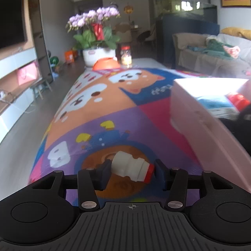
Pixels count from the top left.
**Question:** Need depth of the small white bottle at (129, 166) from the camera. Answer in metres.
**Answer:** 0.131

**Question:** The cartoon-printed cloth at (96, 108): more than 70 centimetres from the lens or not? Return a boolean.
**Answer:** False

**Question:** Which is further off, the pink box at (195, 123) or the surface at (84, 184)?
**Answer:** pink box at (195, 123)

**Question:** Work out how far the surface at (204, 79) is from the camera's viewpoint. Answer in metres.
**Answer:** 0.216

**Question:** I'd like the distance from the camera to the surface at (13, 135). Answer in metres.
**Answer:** 1.195

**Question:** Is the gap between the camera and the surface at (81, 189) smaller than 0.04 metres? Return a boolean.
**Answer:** False

